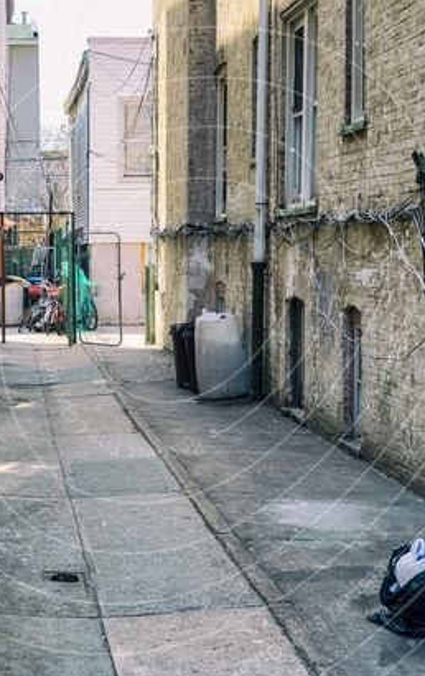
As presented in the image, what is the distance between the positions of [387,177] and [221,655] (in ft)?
18.3

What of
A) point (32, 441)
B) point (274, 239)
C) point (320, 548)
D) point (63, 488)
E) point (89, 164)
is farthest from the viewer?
point (89, 164)

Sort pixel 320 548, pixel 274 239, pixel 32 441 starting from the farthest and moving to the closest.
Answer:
pixel 274 239
pixel 32 441
pixel 320 548

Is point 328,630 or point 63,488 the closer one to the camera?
point 328,630

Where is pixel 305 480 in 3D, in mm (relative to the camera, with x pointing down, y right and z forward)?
(1157, 755, 10599)

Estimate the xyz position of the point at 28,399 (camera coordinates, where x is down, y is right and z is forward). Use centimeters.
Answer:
(78, -232, 1644)

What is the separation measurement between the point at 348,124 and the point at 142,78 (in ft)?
67.3

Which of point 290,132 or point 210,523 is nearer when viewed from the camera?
point 210,523

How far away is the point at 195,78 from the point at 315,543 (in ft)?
43.6

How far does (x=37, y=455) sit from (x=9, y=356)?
11641 millimetres

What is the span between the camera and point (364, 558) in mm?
7801

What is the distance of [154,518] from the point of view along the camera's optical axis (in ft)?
29.7

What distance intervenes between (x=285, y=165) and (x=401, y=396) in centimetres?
547

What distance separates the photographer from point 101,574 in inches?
298

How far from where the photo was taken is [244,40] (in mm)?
17543

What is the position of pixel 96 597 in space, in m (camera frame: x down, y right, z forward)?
(1.40, -0.63, 7.04)

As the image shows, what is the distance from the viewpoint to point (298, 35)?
48.5 feet

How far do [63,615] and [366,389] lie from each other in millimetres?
5181

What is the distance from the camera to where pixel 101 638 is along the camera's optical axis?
20.6ft

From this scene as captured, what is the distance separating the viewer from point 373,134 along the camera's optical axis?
11.1m

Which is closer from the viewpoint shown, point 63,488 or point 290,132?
point 63,488

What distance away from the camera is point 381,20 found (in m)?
10.8

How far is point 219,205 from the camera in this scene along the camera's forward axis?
2013 cm
